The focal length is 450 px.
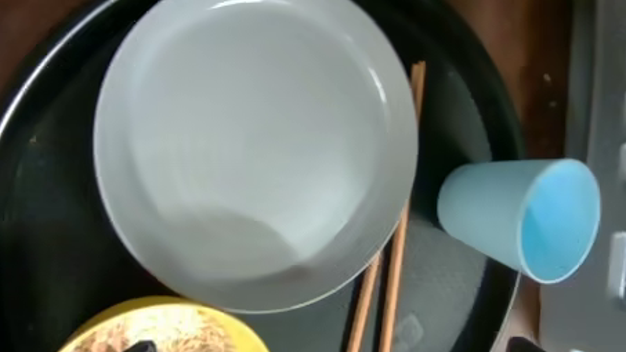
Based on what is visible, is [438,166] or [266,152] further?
[438,166]

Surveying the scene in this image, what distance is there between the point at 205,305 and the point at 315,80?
0.473ft

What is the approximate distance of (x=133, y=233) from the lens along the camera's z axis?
0.228m

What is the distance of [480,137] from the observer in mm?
343

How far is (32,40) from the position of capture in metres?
0.217

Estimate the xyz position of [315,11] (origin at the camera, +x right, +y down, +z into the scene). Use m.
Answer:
(0.002, -0.093, 0.261)

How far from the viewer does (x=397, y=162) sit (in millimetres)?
296

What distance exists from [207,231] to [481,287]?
0.234 metres

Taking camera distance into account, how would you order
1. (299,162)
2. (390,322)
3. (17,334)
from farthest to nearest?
(390,322), (299,162), (17,334)

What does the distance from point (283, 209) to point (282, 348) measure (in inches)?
3.67

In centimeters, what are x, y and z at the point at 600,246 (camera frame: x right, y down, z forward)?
(23.8, 5.8, 35.4)

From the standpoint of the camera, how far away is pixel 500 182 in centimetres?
27.3

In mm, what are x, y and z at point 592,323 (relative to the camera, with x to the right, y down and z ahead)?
(240, 126, 363)

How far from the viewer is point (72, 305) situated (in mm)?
232

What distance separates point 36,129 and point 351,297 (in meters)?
0.210

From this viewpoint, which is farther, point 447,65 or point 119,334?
point 447,65

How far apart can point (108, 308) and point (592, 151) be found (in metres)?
0.368

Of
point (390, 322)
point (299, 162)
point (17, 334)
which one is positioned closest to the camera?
point (17, 334)

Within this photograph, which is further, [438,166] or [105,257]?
[438,166]

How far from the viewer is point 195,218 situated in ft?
0.831

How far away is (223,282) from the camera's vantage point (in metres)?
0.262

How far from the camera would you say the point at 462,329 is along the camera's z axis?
1.176 ft

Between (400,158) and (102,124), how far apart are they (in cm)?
17.5
